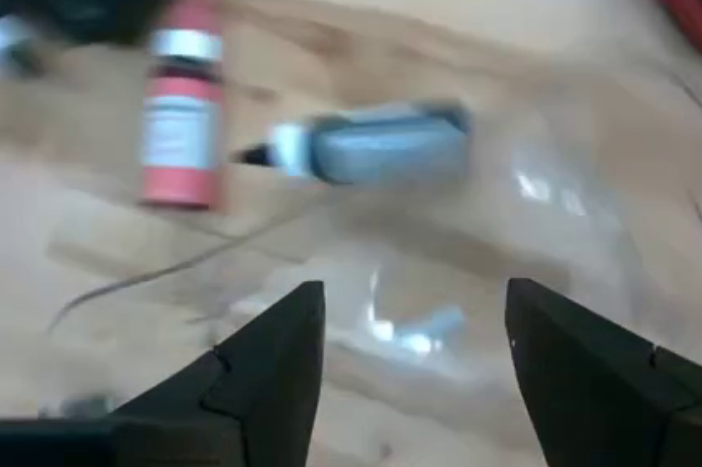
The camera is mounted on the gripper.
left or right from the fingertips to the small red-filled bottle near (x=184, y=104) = left
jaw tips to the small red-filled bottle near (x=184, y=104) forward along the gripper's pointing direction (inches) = 7.4
